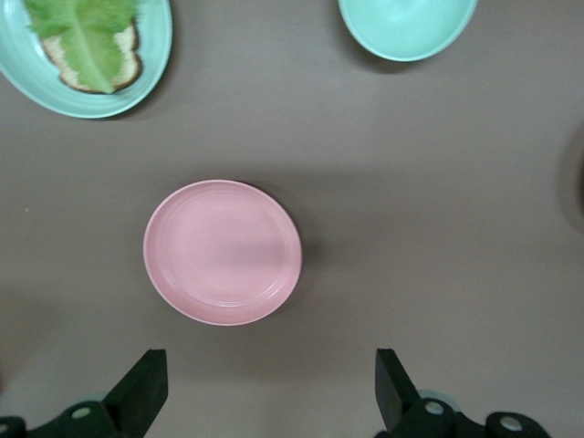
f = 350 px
[request] If the goal is to get the blue plate located at 25,64 nearer the photo's vertical midline, should I tap its right or left side?
[reply] left
[request] Suppose a robot drags the blue plate located at 25,64 a little to the left. Relative to the image, is that away from the centre or toward the centre?
[reply] away from the centre
